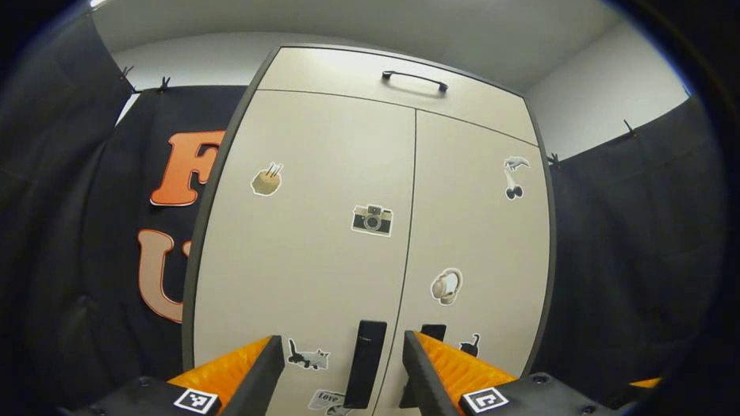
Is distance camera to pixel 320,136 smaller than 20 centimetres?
no

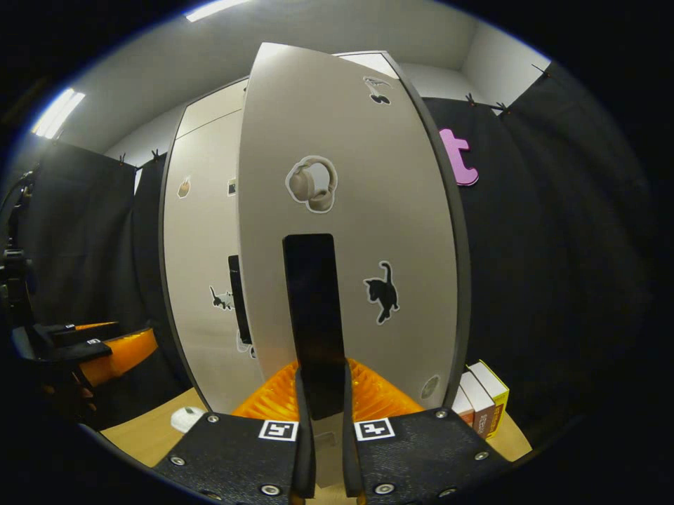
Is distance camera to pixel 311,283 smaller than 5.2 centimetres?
no

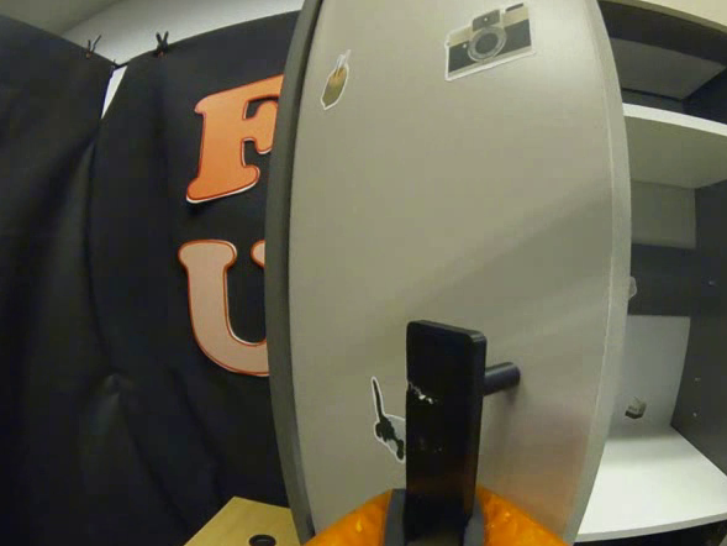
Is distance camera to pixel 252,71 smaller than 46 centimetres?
no

